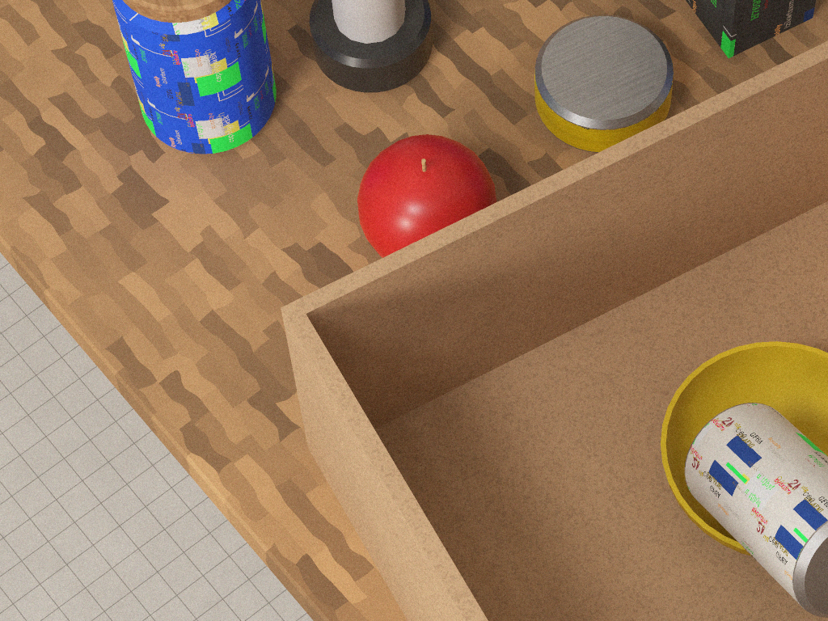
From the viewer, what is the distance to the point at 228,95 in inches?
56.16

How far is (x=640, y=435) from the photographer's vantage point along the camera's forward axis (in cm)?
137.2

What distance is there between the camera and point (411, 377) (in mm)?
1350

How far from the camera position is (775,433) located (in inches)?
49.91

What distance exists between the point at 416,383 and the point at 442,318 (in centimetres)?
6.3

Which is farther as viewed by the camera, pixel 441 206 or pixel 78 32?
pixel 78 32

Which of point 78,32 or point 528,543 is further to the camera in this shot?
point 78,32

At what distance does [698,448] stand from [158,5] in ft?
1.290

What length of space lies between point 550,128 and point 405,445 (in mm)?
230

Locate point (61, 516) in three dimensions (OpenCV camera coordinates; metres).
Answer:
(-0.357, 0.208, 2.401)

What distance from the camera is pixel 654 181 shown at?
130.6 centimetres

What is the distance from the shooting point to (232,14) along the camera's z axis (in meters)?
1.367

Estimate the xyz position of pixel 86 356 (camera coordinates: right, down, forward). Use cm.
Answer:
(-34.3, 4.8, 248.8)

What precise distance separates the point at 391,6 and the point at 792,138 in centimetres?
26.5

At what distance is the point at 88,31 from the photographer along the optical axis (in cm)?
153.0

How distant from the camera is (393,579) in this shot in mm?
1304

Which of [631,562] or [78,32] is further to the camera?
[78,32]

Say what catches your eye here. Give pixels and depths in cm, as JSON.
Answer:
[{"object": "can", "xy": [602, 82], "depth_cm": 145.2}]
